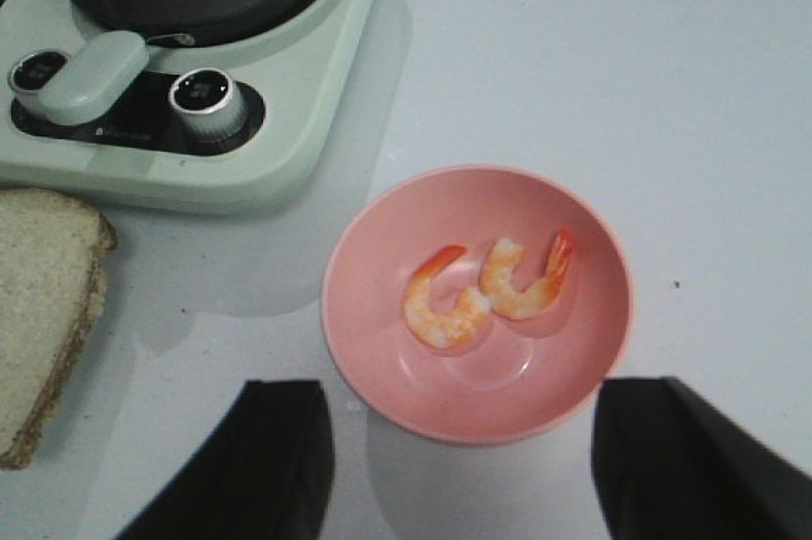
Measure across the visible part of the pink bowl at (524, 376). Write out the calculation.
Physical size ≈ 13.3 cm
Opposite edges: (322, 305), (631, 305)
Size in pixels = 631 − 322 = 309 px
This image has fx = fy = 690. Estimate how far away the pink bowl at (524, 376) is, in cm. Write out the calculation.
Depth = focal length × physical size / size in pixels = 690 × 13.3 / 309 = 29.7 cm
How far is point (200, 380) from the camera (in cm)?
34.5
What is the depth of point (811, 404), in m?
0.324
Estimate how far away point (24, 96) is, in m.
0.345
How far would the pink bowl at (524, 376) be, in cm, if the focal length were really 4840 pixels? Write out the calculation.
Depth = focal length × physical size / size in pixels = 4840 × 13.3 / 309 = 208.3 cm
